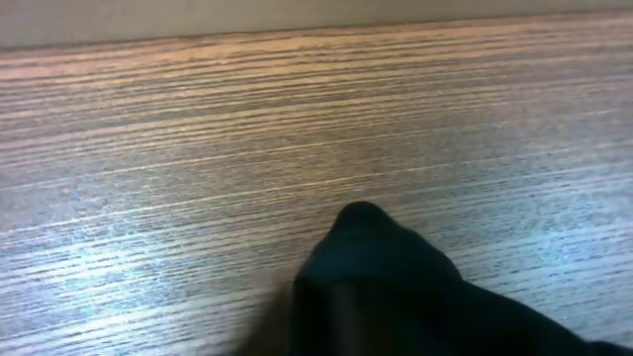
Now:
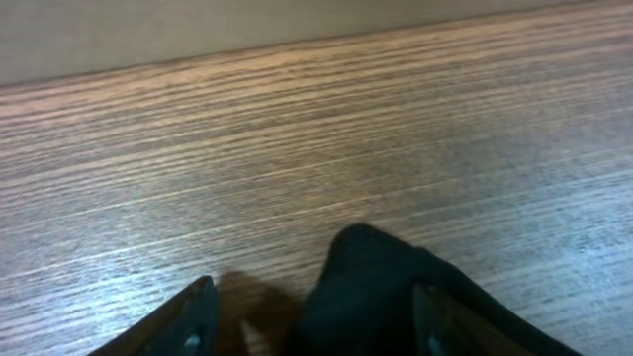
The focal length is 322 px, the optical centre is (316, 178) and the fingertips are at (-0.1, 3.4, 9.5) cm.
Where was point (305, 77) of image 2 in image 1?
[318, 62]
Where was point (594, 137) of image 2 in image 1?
[567, 136]
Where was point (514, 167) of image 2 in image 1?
[497, 157]
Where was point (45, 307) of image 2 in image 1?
[75, 254]
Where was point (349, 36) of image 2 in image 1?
[360, 26]
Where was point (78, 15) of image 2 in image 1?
out of view
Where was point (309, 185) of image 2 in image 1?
[317, 161]
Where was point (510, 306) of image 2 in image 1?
[483, 274]
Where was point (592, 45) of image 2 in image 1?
[574, 54]
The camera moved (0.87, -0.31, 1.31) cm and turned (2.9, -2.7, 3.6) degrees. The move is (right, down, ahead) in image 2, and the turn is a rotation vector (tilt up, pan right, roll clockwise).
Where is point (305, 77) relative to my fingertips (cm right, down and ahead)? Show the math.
In image 1: (318, 62)
Lens distortion: small
With the camera's turn undone = (318, 62) rotated by (-2.9, 2.7, -3.6) degrees = (326, 80)
Parallax in x = 326 - 305 = 21 px
Pixels from centre = 326 - 316 = 10 px
Depth = (focal length * move right - pixels from centre * move ahead) / parallax = (322 * 0.87 - 10 * 1.31) / 21 = (280.14 - 13.1) / 21 = 267.04 / 21 = 12.7 cm
Right of the camera = (x - centre x) * depth / focal length = (305 - 316) * 12.7 / 322 = -0.4 cm
Down from the camera = (y - centre y) * depth / focal length = (77 - 178) * 12.7 / 322 = -4.0 cm
Offset = (right, down, depth) - fingertips = (-0.4, -4.0, 12.7) - (-0.1, 3.4, 9.5) = (-0.3, -7.4, 3.2) cm
Would the fingertips close on that exact spot? no
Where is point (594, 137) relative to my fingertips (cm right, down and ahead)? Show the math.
In image 1: (567, 136)
Lens distortion: small
With the camera's turn undone = (567, 136) rotated by (-2.9, 2.7, -3.6) degrees = (588, 135)
Parallax in x = 588 - 594 = -6 px, too small to triangulate
Depth ~ 12.0 cm
Right of the camera = (x - centre x) * depth / focal length = (594 - 316) * 12.0 / 322 = 10.4 cm
Down from the camera = (y - centre y) * depth / focal length = (137 - 178) * 12.0 / 322 = -1.5 cm
Offset = (right, down, depth) - fingertips = (10.4, -1.5, 12.0) - (-0.1, 3.4, 9.5) = (10.5, -4.9, 2.5) cm
Would the fingertips close on that exact spot? no
